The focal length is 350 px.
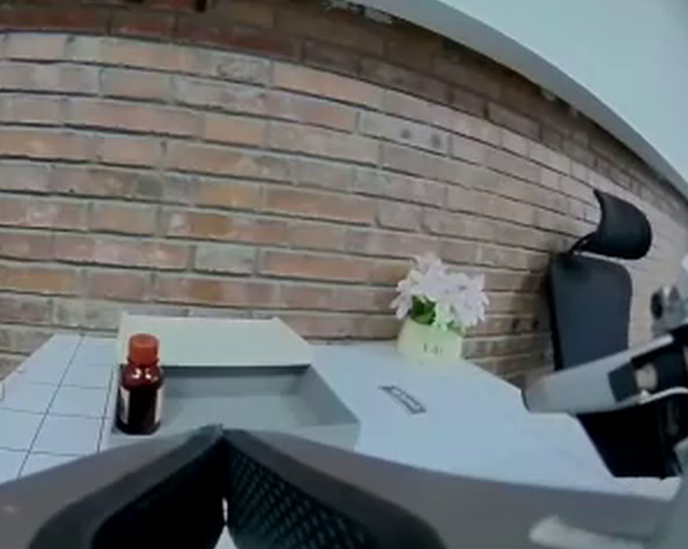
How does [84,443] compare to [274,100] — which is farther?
[274,100]

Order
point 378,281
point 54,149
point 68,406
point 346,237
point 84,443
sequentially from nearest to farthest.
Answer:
point 84,443, point 68,406, point 54,149, point 346,237, point 378,281

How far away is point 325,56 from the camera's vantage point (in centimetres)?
63.1

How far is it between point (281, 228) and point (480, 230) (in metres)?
0.522

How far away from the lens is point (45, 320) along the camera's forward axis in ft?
1.475

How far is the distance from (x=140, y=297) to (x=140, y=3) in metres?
0.539

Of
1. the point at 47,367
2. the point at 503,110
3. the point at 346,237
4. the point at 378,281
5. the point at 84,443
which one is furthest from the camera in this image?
the point at 503,110

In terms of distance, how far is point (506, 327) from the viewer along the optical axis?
3.361 feet

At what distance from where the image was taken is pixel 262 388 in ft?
1.435

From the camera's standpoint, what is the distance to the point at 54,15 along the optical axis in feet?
1.201

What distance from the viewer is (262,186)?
610 mm

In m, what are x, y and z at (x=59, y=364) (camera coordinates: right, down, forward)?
(-0.392, 0.140, 0.378)

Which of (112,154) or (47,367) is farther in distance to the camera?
(112,154)

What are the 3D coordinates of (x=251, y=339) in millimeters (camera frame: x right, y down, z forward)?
(-120, 89, 458)

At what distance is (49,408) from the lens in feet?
0.939

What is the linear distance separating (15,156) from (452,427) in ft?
2.610

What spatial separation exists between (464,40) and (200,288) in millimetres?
775

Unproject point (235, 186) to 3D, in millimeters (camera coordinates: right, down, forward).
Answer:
(-184, -157, 584)

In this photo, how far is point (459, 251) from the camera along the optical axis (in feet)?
2.874

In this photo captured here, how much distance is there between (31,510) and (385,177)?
75.2cm

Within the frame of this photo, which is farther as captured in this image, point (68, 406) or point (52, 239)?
point (52, 239)

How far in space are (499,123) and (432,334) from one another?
0.575 metres

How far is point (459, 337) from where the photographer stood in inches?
28.29
